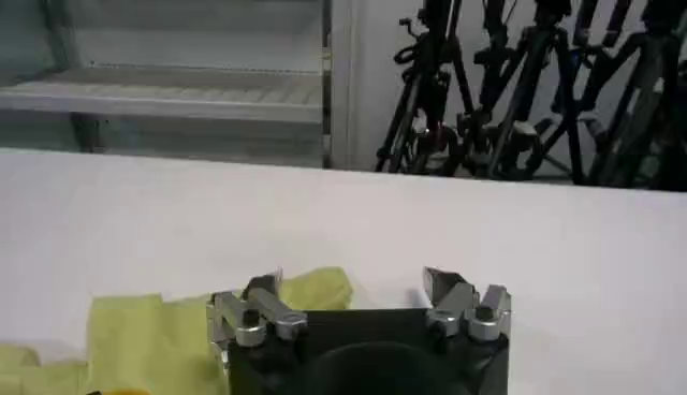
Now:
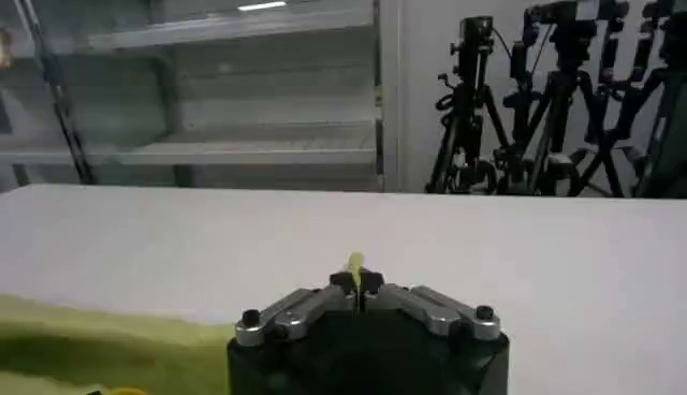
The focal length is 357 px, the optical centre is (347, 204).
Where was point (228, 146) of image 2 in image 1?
[134, 91]
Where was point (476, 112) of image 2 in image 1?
[442, 68]
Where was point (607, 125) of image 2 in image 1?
[575, 93]
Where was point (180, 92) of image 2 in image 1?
[73, 16]
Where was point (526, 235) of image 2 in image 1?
[536, 247]
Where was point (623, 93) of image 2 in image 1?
[593, 60]
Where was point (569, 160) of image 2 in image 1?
[534, 131]
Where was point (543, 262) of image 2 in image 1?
[573, 300]
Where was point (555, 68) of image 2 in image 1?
[532, 22]
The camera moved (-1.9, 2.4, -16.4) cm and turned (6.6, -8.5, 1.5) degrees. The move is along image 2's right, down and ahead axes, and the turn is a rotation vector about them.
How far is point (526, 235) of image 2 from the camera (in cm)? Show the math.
Same point in image 1: (536, 247)
Lens distortion: small
With the camera's turn undone = (536, 247) rotated by (-6.6, 8.5, -1.5) degrees = (617, 290)
Parallax in x = 617 - 526 = 91 px
Pixels from centre = 617 - 347 = 270 px
Depth = (focal length · move right - pixels from centre · move ahead) / parallax = (357 · (-1.9) - 270 · (-16.4)) / 91 = (-678.3 - (-4428)) / 91 = 3749.7 / 91 = 41.2 cm
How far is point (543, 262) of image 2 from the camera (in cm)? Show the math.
Same point in image 1: (573, 300)
Lens distortion: small
With the camera's turn undone = (573, 300) rotated by (-6.6, 8.5, -1.5) degrees = (671, 353)
Parallax in x = 671 - 543 = 128 px
Pixels from centre = 671 - 347 = 324 px
Depth = (focal length · move right - pixels from centre · move ahead) / parallax = (357 · (-1.9) - 324 · (-16.4)) / 128 = (-678.3 - (-5313.6)) / 128 = 4635.3 / 128 = 36.2 cm
